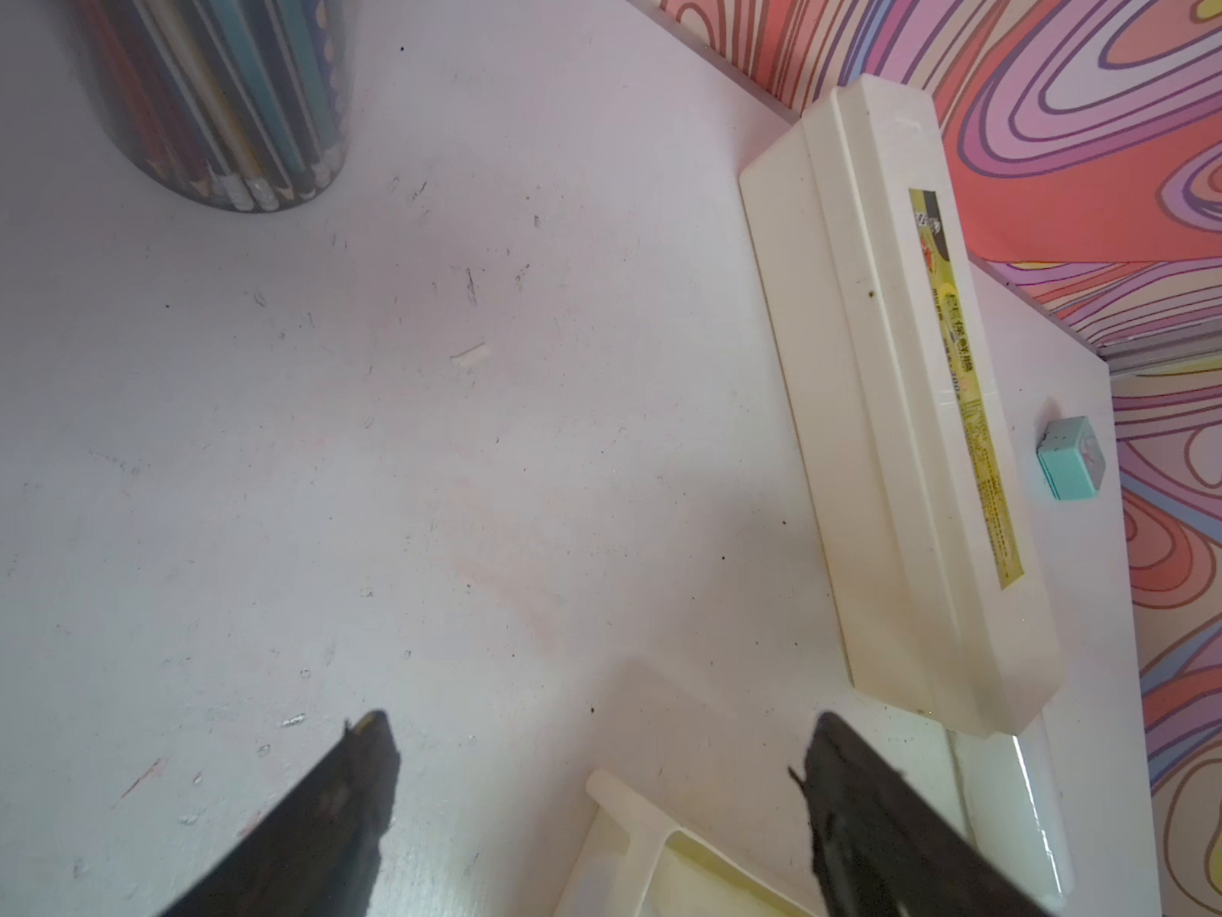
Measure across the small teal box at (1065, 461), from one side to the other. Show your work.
True size ≈ 6.0 cm
Opposite edges: (1043, 469), (1101, 449)
Apparent size = √((1101 - 1043)² + (469 - 449)²) = 61 px
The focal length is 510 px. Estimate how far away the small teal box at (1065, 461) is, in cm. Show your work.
Depth = focal length · true size / apparent size = 510 · 6.0 / 61 = 50.2 cm
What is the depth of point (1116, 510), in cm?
59.4
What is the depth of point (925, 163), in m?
0.288
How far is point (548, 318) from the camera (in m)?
0.260
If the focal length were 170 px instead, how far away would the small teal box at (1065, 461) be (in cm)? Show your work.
Depth = focal length · true size / apparent size = 170 · 6.0 / 61 = 16.7 cm
